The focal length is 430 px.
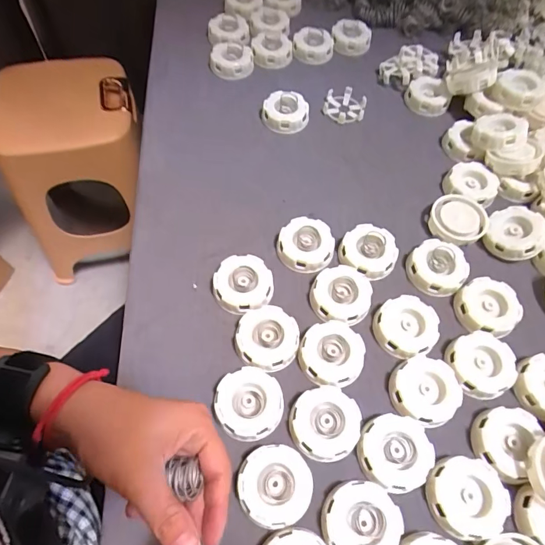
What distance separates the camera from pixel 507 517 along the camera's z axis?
1.133 ft

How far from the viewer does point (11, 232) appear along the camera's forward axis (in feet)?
4.133

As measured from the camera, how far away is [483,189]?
1.719ft

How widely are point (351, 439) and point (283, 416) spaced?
65 mm

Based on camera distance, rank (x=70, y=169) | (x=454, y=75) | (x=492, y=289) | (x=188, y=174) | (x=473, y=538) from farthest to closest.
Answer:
(x=70, y=169) → (x=454, y=75) → (x=188, y=174) → (x=492, y=289) → (x=473, y=538)

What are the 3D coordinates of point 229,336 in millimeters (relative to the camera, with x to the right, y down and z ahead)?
(-44, 65, 434)

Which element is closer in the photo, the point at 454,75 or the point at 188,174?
the point at 188,174

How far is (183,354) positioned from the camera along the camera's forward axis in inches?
16.90

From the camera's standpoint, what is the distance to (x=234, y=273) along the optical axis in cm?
44.5

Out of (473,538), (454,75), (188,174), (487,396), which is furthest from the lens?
(454,75)

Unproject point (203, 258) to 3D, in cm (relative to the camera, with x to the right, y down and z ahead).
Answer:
(-7.7, -1.5, 47.9)

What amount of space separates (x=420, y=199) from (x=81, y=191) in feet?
3.496

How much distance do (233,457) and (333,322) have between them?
0.509ft

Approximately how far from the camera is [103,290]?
1.157 meters

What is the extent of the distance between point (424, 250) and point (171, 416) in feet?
1.076

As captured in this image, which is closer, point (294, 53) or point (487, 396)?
point (487, 396)

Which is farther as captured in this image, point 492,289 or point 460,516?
point 492,289

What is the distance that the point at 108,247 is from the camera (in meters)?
1.074

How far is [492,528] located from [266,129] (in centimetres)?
50.3

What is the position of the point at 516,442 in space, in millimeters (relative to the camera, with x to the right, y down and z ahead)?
(217, 151, 380)

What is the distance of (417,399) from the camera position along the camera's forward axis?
39.9cm

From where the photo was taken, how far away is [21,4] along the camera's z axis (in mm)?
1267

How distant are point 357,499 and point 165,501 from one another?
174 millimetres
